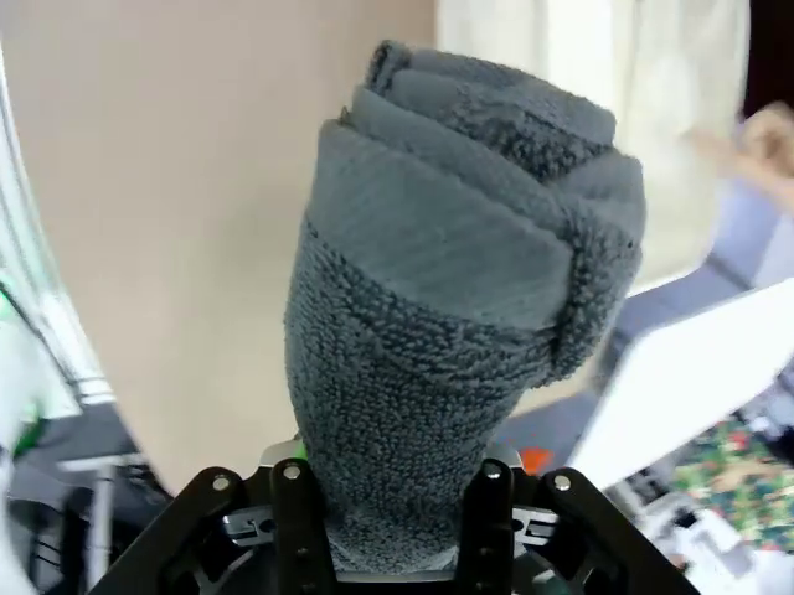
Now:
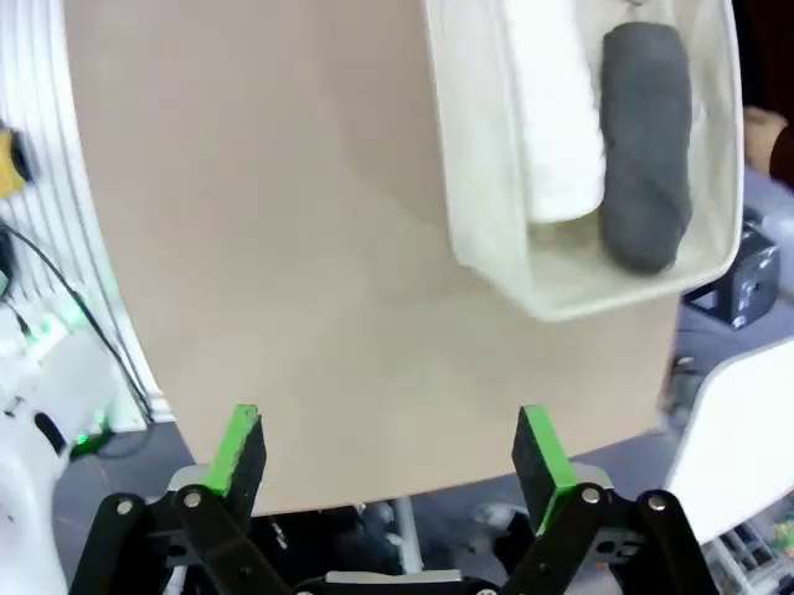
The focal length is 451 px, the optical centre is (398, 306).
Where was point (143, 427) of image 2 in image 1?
[77, 411]
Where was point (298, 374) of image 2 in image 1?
[256, 362]
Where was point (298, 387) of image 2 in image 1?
[255, 374]
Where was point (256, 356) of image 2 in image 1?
[211, 347]
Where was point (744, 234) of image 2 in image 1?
hidden
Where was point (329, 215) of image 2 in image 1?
[297, 200]
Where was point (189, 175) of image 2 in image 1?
[138, 156]
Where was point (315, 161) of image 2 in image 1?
[286, 142]
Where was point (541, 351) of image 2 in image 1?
hidden
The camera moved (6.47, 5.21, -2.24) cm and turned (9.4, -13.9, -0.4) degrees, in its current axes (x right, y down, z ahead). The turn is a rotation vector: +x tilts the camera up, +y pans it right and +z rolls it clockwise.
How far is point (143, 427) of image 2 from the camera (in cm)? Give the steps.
Same point in image 1: (77, 411)
Lens distortion: too large to triangulate
Depth by eye ≈ 58.8 cm
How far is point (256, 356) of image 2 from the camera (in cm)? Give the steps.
Same point in image 1: (211, 347)
Lens distortion: too large to triangulate
Depth by eye ≈ 42.0 cm
